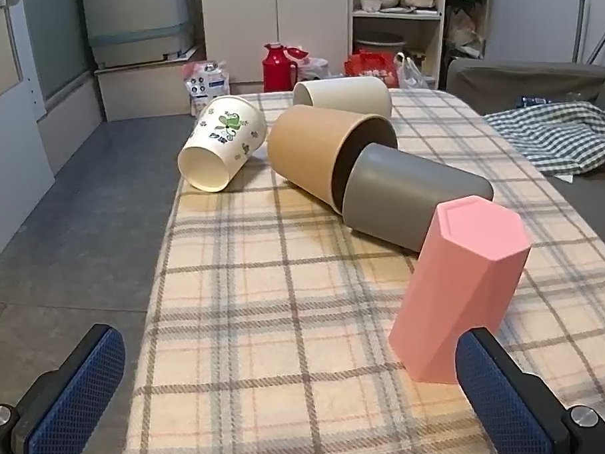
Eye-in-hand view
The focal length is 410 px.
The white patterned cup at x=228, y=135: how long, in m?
0.100

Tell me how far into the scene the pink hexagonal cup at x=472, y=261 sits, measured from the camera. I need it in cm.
17.2

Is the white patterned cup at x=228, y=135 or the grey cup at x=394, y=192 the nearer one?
grey cup

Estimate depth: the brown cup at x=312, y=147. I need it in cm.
32.3

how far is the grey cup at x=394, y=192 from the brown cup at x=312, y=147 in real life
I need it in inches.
3.1

